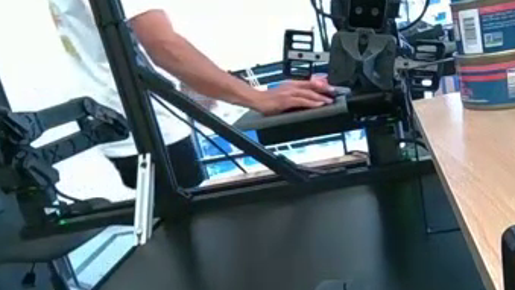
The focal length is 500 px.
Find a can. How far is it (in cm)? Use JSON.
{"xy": [506, 78], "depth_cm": 37.2}
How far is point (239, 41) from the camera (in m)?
3.062
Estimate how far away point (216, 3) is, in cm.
296.7
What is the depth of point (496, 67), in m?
0.372
